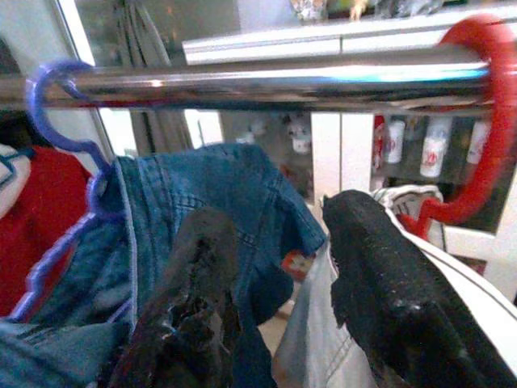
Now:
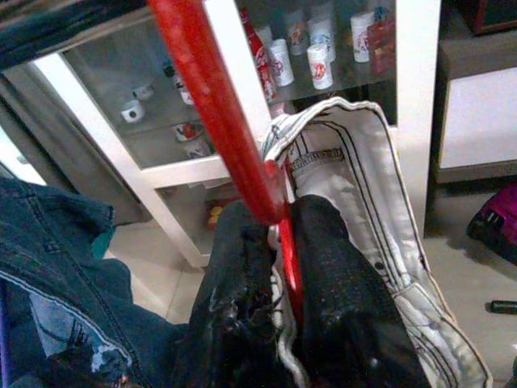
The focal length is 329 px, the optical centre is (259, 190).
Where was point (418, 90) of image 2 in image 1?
out of view
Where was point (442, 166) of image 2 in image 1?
out of view
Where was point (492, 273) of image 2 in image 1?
out of view
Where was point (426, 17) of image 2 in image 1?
out of view
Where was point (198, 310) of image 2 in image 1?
on the gripper
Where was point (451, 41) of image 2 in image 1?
out of view
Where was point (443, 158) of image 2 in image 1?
out of view
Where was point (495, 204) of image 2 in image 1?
out of view
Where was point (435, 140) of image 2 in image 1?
out of view
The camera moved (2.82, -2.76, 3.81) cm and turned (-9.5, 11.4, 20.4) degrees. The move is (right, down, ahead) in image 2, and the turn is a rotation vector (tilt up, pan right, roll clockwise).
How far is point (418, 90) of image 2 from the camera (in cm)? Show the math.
Match in image 1: out of view, so can't triangulate
Depth by eye ≈ 61.1 cm
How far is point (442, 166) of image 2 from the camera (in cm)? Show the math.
Match in image 1: out of view, so can't triangulate
Depth by eye ≈ 75.6 cm
